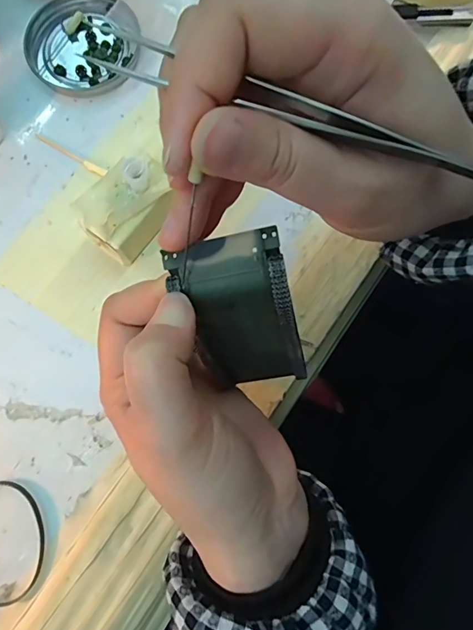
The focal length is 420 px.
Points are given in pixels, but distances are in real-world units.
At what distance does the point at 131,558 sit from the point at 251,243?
189mm

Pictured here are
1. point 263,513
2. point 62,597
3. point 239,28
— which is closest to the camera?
point 239,28

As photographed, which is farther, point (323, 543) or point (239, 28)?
point (323, 543)

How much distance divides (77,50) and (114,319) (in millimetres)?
234

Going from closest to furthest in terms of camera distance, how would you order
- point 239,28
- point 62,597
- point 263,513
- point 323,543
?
point 239,28 < point 263,513 < point 323,543 < point 62,597

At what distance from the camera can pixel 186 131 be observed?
11.2 cm

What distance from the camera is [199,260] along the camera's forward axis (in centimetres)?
15.2

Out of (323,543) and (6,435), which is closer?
(323,543)

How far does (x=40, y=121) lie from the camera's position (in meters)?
0.282

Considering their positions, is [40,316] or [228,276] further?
[40,316]

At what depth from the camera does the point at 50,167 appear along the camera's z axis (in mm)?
276

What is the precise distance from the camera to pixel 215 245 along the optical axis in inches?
5.92

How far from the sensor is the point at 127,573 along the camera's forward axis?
0.751ft

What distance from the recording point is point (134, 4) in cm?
29.8

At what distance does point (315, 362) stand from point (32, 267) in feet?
0.616

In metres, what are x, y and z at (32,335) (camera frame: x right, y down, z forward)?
(-0.126, 0.013, 0.255)

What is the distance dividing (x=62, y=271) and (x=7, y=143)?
0.101m

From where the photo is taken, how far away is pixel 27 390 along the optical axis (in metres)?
0.250

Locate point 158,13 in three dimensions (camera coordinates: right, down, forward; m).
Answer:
(-0.055, -0.213, 0.292)

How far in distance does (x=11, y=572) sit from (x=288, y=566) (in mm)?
161

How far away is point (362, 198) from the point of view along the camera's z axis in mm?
131

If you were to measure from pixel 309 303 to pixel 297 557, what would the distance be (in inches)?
5.35

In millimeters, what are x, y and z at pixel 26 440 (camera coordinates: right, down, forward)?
(-124, 74, 245)
